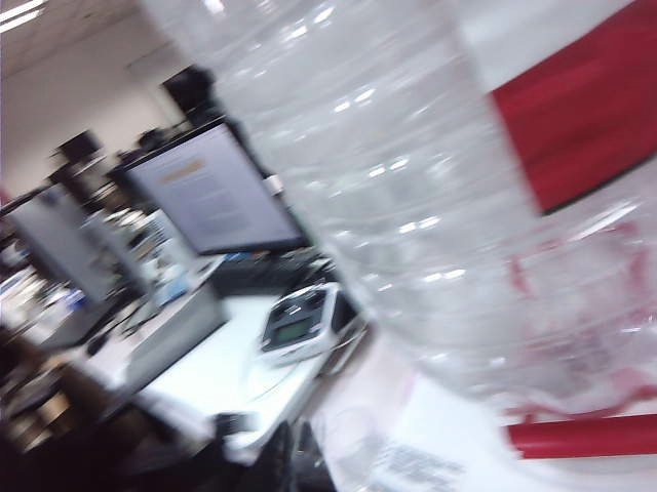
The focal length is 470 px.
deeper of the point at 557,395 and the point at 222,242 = the point at 222,242
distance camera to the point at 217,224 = 119.9 centimetres
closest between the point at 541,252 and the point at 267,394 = the point at 541,252
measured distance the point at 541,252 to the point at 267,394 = 72.3 centimetres
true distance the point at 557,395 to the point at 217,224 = 105.1 centimetres
